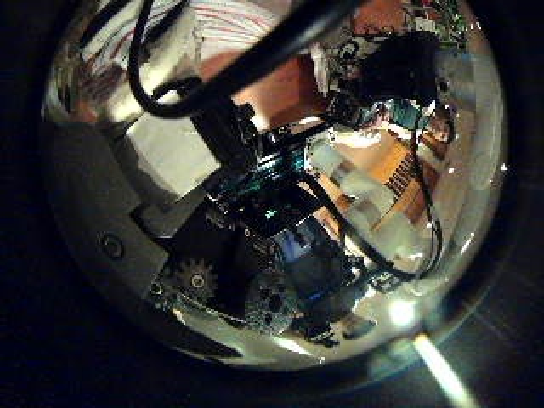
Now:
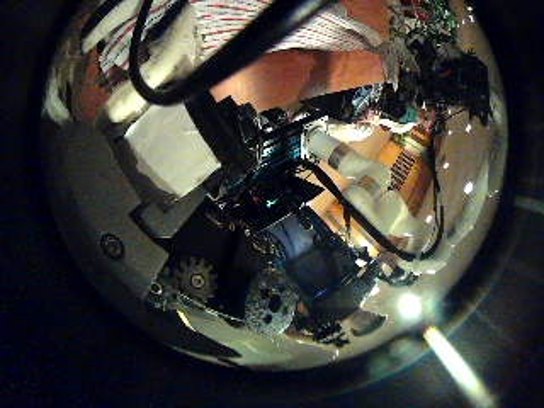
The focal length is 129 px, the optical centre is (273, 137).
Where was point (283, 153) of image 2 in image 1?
[285, 166]
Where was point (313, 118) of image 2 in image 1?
[316, 131]
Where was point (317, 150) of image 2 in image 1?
[319, 164]
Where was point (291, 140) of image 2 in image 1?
[294, 153]
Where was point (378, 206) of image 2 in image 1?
[376, 231]
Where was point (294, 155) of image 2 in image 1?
[297, 167]
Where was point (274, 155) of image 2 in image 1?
[276, 168]
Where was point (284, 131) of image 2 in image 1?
[287, 145]
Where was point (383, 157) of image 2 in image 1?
[389, 157]
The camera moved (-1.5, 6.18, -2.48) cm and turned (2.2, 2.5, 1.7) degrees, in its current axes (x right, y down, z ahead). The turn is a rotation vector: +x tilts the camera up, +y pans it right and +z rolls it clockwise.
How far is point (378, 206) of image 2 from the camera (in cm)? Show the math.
In image 1: (376, 231)
Lens distortion: too large to triangulate
Depth by eye ≈ 23.4 cm
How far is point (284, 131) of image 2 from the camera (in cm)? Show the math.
In image 1: (287, 145)
Lens distortion: small
With the camera's turn undone = (287, 145) rotated by (-2.2, -2.5, -1.7) degrees = (282, 150)
Disparity in y = 150 - 131 = 19 px
Pixels from centre = 150 - 137 = 13 px
Depth = (focal length * move down - pixels from centre * move ahead) / disparity = (129 * 6.18 - 13 * (-2.48)) / 19 = (797.22 - (-32.24)) / 19 = 829.46 / 19 = 43.7 cm
